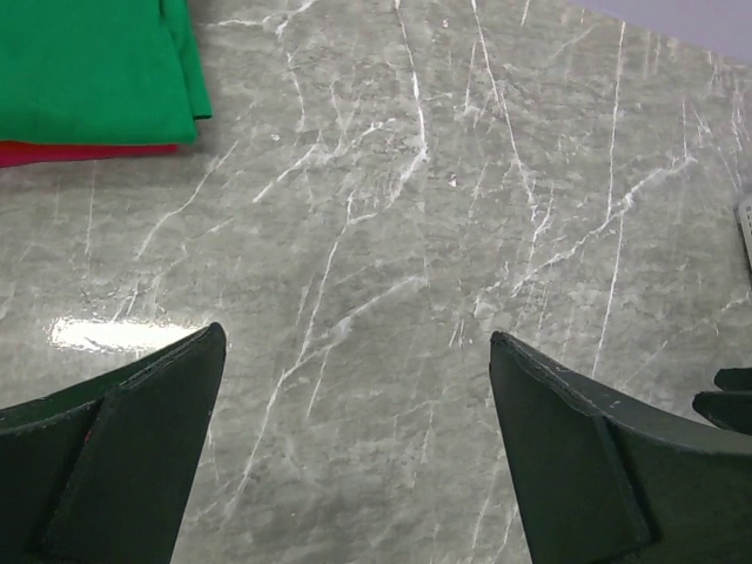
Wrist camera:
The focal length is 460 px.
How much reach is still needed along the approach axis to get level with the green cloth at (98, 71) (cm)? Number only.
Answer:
21.8
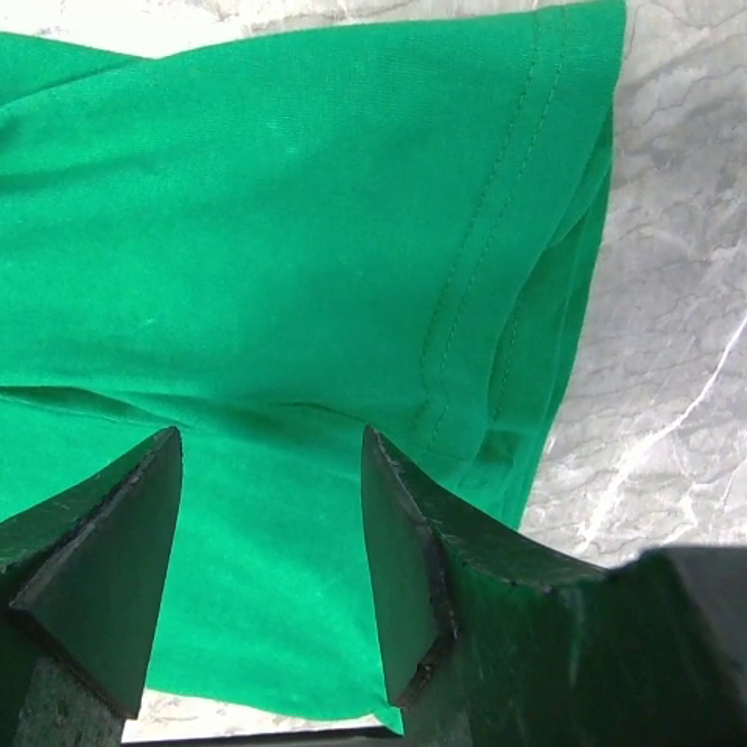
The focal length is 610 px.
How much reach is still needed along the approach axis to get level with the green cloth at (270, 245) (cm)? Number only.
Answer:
5.2
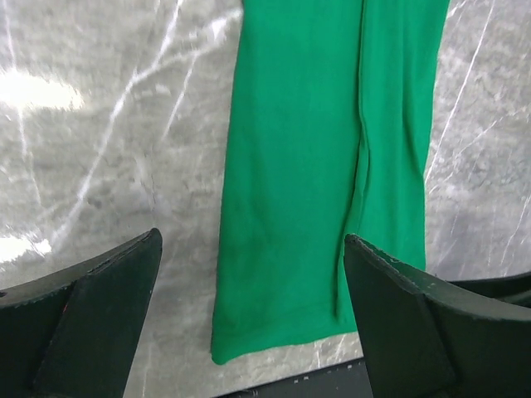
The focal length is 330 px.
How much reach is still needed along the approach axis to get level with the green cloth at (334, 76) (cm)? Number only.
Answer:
16.1
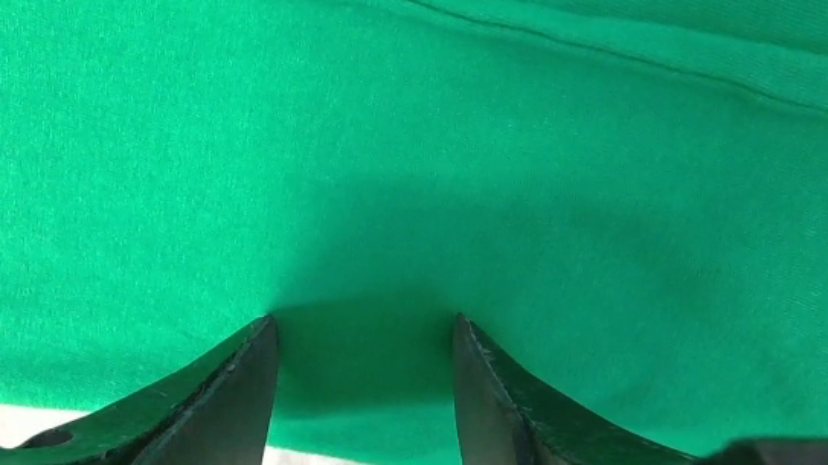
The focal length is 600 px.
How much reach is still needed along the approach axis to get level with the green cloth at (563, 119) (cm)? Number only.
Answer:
2.2
